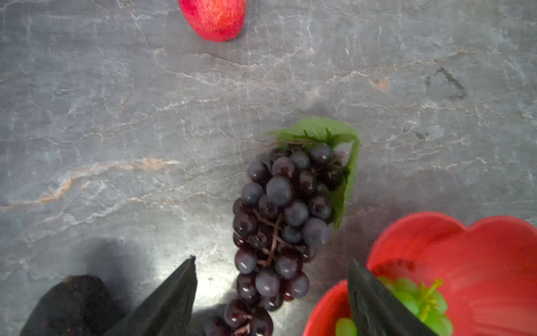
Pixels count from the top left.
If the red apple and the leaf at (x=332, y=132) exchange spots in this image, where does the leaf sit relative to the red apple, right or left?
left

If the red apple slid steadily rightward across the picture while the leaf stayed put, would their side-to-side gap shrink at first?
yes

